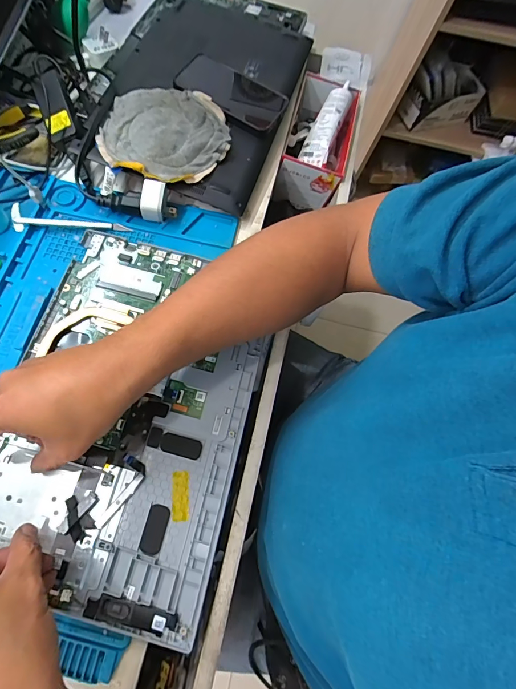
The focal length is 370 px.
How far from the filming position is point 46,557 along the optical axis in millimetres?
284

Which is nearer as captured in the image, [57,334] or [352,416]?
[352,416]

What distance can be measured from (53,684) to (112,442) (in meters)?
0.171

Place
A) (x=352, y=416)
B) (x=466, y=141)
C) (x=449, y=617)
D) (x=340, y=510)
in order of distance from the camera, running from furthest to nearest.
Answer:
(x=466, y=141), (x=352, y=416), (x=340, y=510), (x=449, y=617)

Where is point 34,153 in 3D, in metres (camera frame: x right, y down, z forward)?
(-0.289, -0.246, 0.433)

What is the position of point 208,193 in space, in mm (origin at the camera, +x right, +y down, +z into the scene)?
(-63, -185, 444)

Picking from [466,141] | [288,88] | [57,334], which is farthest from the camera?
[466,141]

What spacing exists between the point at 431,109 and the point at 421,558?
45.99 inches

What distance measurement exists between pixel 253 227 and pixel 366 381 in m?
0.245

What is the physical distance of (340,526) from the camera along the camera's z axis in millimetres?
291

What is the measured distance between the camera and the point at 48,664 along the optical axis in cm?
20.8

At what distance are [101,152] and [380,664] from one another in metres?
0.538

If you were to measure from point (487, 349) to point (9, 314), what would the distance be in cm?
42.5

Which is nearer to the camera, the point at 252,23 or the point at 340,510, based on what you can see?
the point at 340,510

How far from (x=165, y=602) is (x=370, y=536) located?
180 mm

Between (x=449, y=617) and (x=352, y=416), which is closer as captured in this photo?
(x=449, y=617)

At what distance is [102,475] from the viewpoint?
0.328 metres

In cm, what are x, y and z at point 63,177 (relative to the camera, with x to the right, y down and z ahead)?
(-26.3, -22.4, 45.7)

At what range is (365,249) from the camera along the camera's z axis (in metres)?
0.317

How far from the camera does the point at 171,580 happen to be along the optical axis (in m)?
0.313

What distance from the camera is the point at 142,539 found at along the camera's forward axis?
1.041 ft

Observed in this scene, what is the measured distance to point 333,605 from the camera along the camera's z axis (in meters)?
0.277

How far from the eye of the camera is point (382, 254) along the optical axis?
0.304 metres
